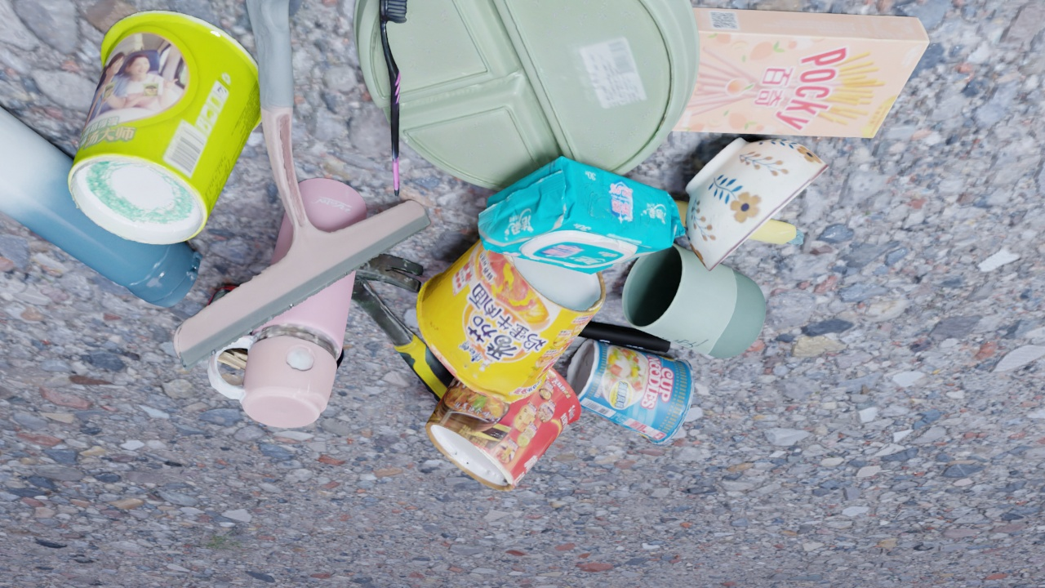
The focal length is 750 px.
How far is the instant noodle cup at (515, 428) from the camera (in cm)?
76.7
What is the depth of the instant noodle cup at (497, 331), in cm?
63.6
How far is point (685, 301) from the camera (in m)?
0.646
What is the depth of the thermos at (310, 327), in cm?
57.1
